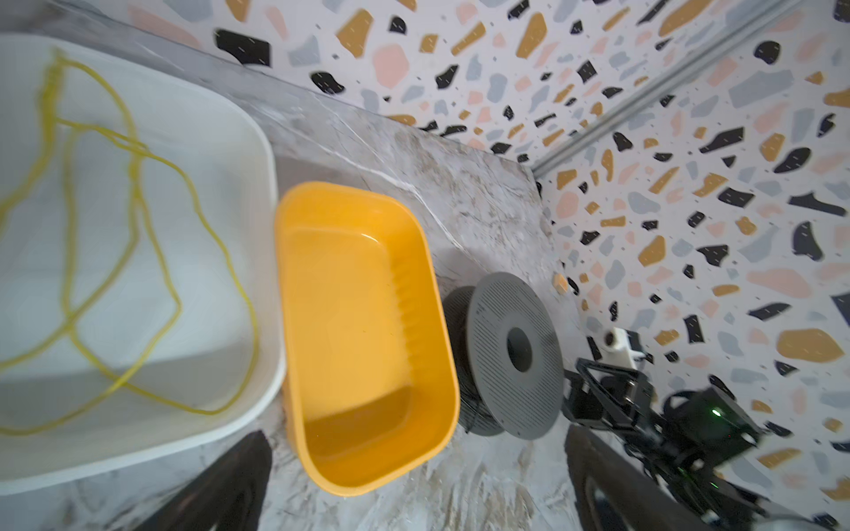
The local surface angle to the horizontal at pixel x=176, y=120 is 84°.
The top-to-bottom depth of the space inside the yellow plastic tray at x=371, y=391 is 0.064 m.
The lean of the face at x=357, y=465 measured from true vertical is 9°.
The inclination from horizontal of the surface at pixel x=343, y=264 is 2°.
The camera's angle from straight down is 45°.
